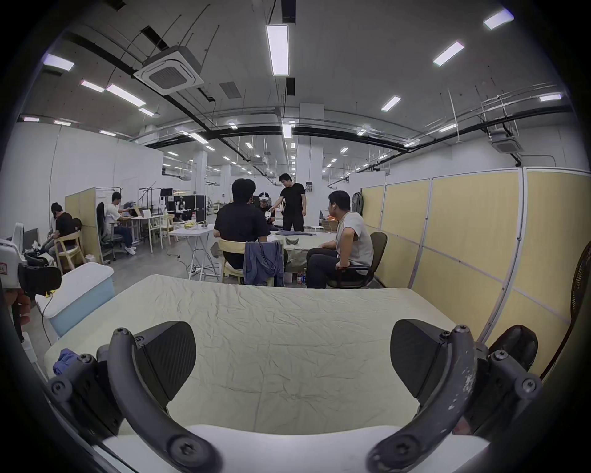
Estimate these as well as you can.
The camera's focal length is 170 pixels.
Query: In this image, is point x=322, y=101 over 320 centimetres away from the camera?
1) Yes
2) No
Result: 1
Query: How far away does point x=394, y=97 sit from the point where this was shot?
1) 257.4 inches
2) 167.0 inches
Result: 2
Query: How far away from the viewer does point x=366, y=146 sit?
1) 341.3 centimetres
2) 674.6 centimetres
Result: 2
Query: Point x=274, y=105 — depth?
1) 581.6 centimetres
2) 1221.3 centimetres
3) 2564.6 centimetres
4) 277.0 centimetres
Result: 1
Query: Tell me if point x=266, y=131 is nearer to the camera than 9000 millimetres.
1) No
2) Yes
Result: 2
